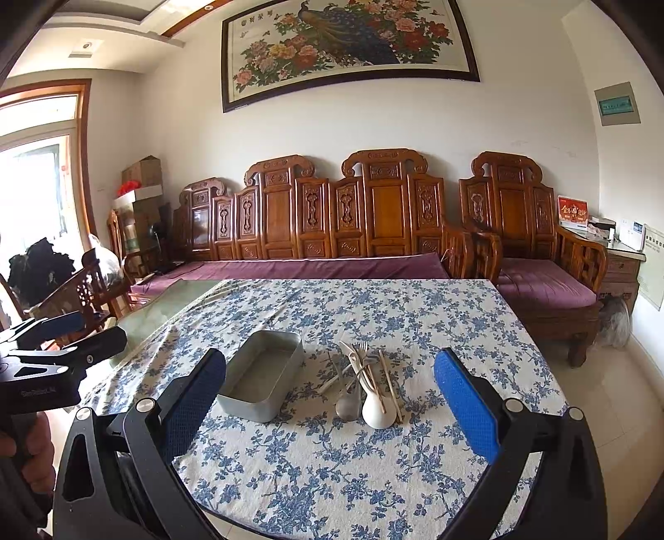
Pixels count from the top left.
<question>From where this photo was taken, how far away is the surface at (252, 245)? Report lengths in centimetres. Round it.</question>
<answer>172 cm</answer>
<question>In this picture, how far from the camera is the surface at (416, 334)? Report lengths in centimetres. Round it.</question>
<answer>58 cm</answer>
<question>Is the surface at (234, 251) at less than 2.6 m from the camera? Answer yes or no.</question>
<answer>yes</answer>
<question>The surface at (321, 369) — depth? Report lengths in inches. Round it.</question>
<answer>20 in</answer>
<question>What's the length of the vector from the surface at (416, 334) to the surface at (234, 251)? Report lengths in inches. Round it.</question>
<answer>60 in</answer>
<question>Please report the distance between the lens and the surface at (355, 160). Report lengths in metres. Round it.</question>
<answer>1.43 m</answer>
